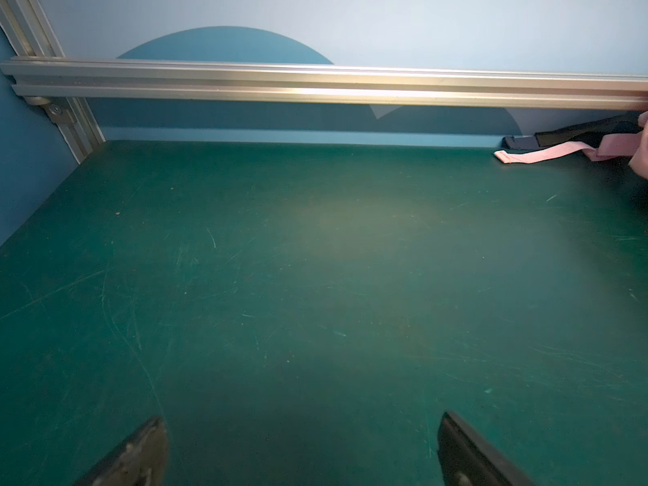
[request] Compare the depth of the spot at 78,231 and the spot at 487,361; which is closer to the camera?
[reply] The spot at 487,361, it seems.
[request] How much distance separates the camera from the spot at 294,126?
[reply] 395mm, roughly.
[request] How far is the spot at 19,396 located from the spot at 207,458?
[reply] roughly 124mm
